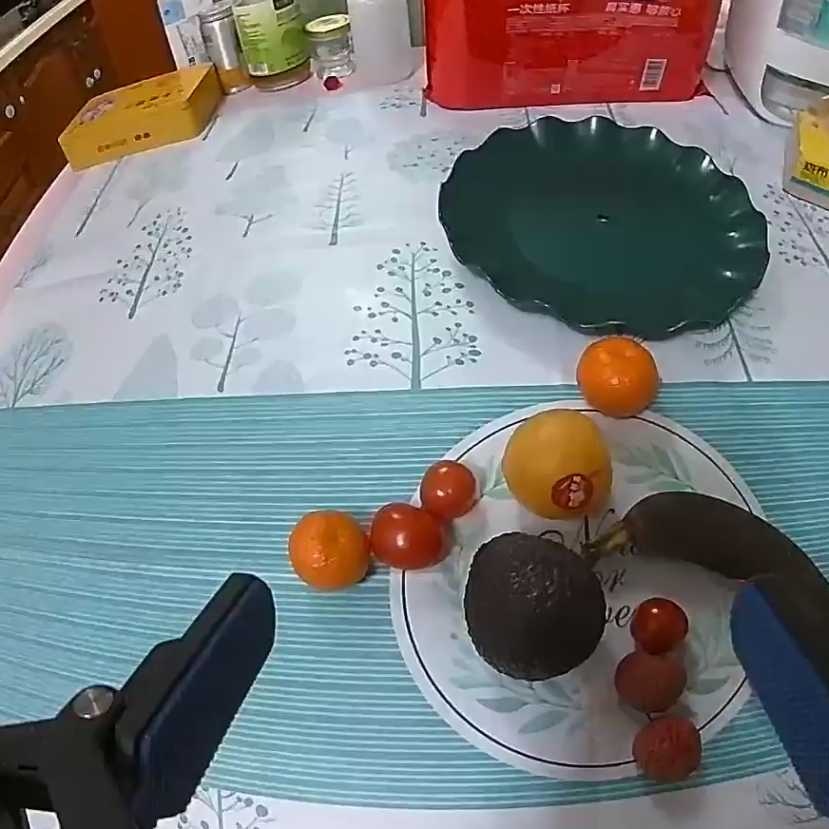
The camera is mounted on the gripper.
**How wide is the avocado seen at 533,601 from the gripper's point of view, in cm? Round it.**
6

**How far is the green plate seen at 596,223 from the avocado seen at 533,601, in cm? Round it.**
29

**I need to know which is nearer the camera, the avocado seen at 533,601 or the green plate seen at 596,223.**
avocado

